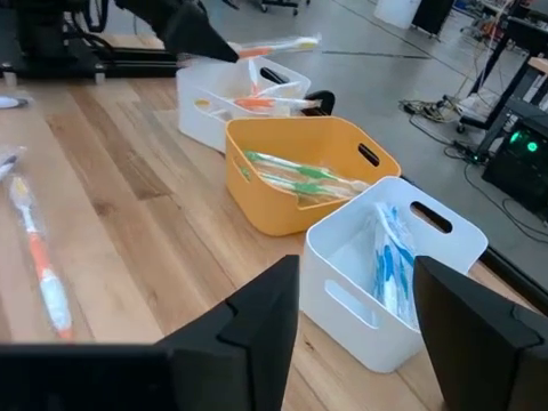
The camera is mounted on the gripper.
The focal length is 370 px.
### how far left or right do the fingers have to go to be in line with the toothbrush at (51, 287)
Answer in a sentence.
It's 9 inches left.

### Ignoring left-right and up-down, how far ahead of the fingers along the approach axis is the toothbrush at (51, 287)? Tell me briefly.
Estimated 6 inches.

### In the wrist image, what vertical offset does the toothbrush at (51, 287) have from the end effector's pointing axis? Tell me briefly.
Target offset 4 inches down.

